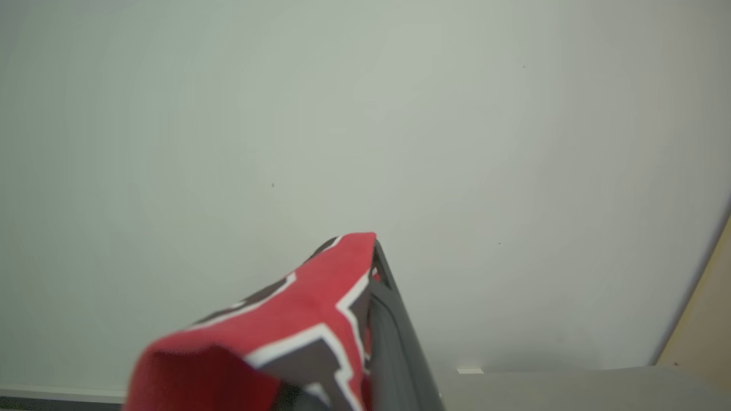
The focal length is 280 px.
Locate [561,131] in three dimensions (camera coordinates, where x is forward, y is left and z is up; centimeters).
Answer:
(59.4, -43.1, 21.1)

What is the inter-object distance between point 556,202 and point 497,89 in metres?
0.299

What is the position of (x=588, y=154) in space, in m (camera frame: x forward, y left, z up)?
(0.621, -0.514, 0.169)

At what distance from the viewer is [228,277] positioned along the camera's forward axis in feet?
1.863

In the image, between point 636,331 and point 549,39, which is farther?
point 636,331

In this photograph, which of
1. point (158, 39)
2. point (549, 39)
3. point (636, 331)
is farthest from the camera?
point (636, 331)

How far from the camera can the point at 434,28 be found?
503 millimetres

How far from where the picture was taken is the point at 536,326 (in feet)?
2.425

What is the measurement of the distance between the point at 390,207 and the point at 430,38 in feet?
1.063

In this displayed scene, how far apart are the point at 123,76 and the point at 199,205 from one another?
0.794 ft

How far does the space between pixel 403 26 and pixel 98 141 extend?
0.574 meters

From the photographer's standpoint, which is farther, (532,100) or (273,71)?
(532,100)

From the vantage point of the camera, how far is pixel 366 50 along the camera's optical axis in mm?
496

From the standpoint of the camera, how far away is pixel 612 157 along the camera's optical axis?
2.074 feet

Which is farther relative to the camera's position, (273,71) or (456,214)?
(456,214)

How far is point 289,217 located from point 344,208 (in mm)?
111

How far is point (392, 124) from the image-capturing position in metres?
0.540

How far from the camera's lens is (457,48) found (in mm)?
518

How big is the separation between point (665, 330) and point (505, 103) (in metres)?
0.956

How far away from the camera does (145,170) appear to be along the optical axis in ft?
1.611

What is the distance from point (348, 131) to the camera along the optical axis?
0.530 m

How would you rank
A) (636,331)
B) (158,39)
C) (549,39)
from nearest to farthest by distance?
(158,39)
(549,39)
(636,331)

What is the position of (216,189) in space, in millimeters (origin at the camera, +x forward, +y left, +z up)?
(520, 277, 72)
